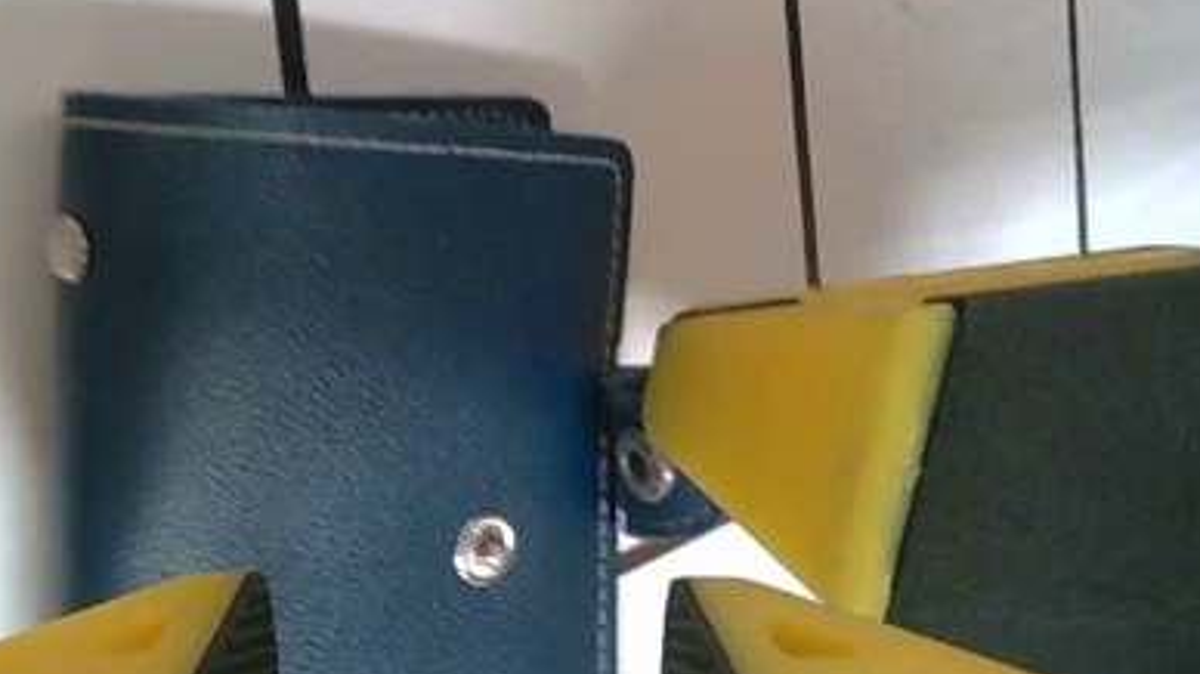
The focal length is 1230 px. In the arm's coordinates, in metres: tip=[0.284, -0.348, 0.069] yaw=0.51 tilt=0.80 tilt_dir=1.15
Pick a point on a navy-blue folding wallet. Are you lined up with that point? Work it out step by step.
Navy-blue folding wallet: pixel (344, 310)
Where the gripper would land if lowered straight down: (188, 501)
Offset right in the image ≈ 0.018 m
Offset up in the image ≈ 0.020 m
Image right, in the arm's axes = (cos(yaw), sin(yaw)) = (cos(0.51), sin(0.51)) = (0.873, 0.488)
Image up, in the arm's axes = (-sin(yaw), cos(yaw)) = (-0.488, 0.873)
Move = offset right * image right + offset up * image up = 0.018 * (0.873, 0.488) + 0.020 * (-0.488, 0.873) = (0.006, 0.026) m
New position = tip + move = (0.284, -0.348) + (0.006, 0.026) = (0.290, -0.322) m
Length of the move = sqrt(0.006^2 + 0.026^2) = 0.027 m
Lined up (within 0.02 m)? 0.027 >= 0.02, so no
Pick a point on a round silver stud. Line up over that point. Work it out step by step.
Round silver stud: pixel (490, 542)
Where the gripper would land if lowered straight down: (188, 501)
Offset right in the image ≈ 0.039 m
Offset up in the image ≈ -0.010 m
Image right, in the arm's axes = (cos(yaw), sin(yaw)) = (cos(0.51), sin(0.51)) = (0.873, 0.488)
Image up, in the arm's axes = (-sin(yaw), cos(yaw)) = (-0.488, 0.873)
Move = offset right * image right + offset up * image up = 0.039 * (0.873, 0.488) + (-0.010) * (-0.488, 0.873) = (0.039, 0.010) m
New position = tip + move = (0.284, -0.348) + (0.039, 0.010) = (0.323, -0.338) m
Length of the move = sqrt(0.039^2 + 0.010^2) = 0.040 m
Lined up before the move (within 0.02 m)? 0.040 >= 0.02, so no
